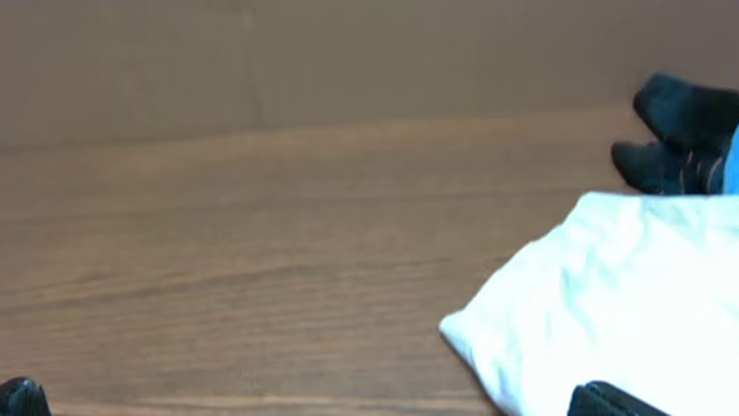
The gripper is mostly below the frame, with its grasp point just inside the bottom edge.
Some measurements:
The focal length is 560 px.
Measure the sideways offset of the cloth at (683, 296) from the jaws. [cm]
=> 20 cm right.
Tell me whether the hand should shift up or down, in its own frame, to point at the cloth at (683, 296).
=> Down.
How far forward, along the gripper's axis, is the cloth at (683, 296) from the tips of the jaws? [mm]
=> About 177 mm.
